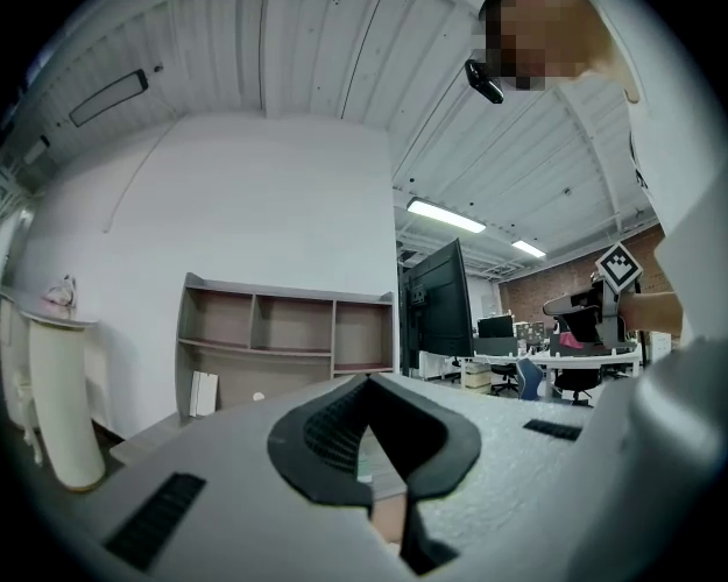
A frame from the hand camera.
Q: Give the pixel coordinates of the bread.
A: Not in the image
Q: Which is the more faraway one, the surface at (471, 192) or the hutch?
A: surface at (471, 192)
